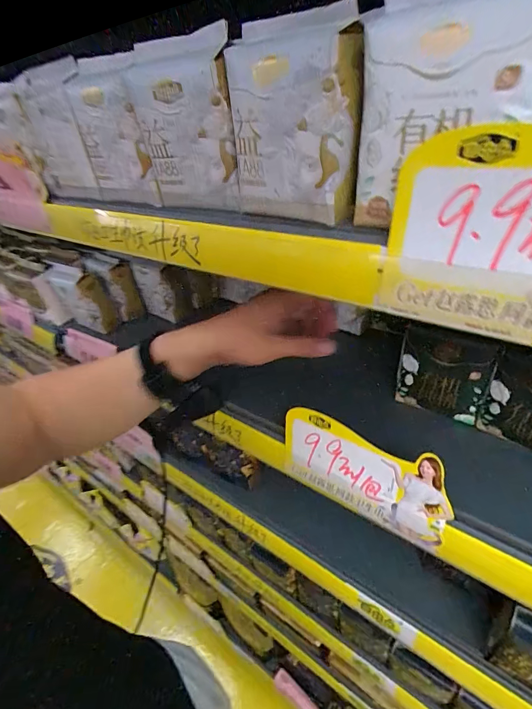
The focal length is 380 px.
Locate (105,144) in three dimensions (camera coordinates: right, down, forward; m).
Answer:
(-0.145, -0.190, 0.340)

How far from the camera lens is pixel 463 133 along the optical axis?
188 mm

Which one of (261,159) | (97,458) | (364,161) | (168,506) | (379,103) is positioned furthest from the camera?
(97,458)

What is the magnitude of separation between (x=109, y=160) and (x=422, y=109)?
278mm

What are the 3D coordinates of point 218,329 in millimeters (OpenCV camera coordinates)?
(-47, -25, 370)

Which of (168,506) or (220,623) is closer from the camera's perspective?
(168,506)

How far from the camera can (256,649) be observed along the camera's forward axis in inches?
40.85

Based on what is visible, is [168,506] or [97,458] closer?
[168,506]

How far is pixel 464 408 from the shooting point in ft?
1.356

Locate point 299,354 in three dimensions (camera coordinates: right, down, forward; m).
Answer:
(0.033, 0.000, 0.364)

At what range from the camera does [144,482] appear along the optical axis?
0.929 metres

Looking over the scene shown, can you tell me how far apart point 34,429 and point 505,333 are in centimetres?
44.1

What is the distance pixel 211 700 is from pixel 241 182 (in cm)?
66.7

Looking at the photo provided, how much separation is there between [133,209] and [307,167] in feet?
0.656

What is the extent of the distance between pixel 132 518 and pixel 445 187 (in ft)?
4.137

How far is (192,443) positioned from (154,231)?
41.7 cm

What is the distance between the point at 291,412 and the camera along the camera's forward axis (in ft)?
1.343

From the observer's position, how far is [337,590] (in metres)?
0.550

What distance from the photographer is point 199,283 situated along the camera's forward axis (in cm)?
58.7

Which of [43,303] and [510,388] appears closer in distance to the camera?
[510,388]

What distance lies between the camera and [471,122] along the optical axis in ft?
0.604

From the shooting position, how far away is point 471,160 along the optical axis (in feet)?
0.626

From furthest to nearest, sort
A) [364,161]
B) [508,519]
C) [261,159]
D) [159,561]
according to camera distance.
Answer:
[159,561] → [508,519] → [261,159] → [364,161]
